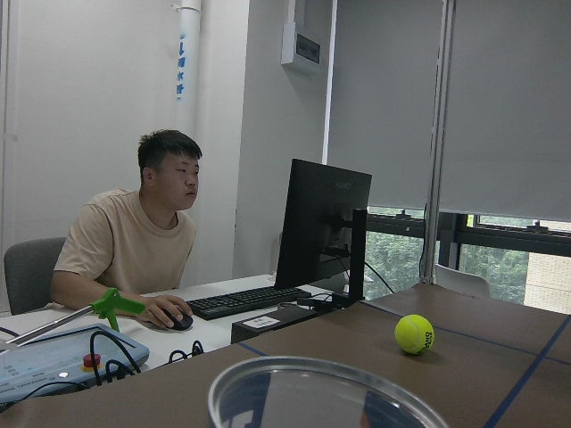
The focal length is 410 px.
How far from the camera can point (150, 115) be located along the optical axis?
2589 millimetres

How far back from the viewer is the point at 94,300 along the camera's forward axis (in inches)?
44.38

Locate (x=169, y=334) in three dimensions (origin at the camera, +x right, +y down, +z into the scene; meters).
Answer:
(-0.283, 0.292, 1.016)

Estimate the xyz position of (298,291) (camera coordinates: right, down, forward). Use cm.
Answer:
(4.6, 26.9, 147.7)

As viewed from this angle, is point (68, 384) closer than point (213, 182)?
Yes

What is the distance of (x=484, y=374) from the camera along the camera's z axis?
667 mm

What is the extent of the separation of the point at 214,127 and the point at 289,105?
19.68 inches

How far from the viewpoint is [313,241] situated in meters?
1.075

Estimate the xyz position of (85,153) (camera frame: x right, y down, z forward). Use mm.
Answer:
(-1131, -350, 2336)

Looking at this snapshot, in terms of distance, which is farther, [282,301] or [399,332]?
[282,301]

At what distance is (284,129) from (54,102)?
4.200ft

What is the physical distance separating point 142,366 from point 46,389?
196 mm

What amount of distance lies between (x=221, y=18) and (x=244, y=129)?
67.8 cm

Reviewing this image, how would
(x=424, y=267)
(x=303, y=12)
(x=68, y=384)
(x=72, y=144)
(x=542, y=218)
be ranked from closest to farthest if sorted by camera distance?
(x=68, y=384), (x=424, y=267), (x=542, y=218), (x=72, y=144), (x=303, y=12)

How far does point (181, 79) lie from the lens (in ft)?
7.969

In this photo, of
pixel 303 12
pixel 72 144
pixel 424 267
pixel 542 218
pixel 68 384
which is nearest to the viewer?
pixel 68 384

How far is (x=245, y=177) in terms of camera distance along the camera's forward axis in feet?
7.841

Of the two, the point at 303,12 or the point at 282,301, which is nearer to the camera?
the point at 282,301

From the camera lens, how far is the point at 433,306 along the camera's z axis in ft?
3.470

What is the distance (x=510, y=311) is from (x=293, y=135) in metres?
1.852

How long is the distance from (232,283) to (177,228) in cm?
32.3

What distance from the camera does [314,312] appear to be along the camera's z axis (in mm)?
1066

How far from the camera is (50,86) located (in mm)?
2178
